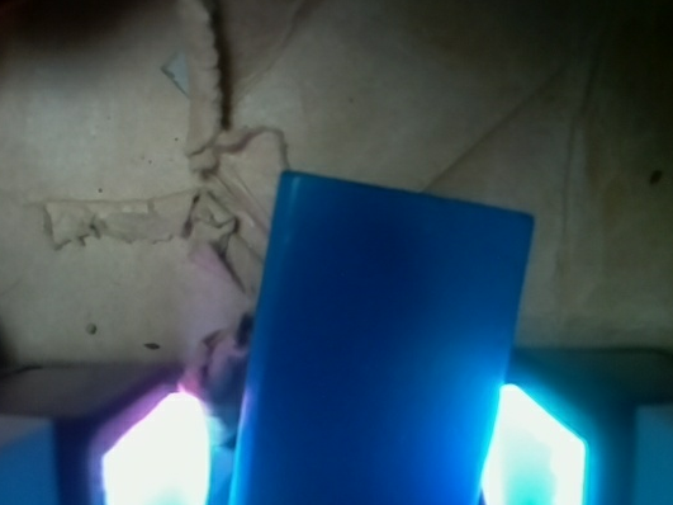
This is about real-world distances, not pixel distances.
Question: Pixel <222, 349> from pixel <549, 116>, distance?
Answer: 5.8 centimeters.

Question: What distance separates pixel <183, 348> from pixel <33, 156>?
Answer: 3.5 centimeters.

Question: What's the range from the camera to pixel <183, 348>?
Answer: 6.0 centimeters.

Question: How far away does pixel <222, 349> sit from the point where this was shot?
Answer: 6.1 centimeters.

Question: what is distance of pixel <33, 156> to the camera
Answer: 5.6 centimeters.

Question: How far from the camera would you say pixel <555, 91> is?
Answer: 5.8 centimeters.

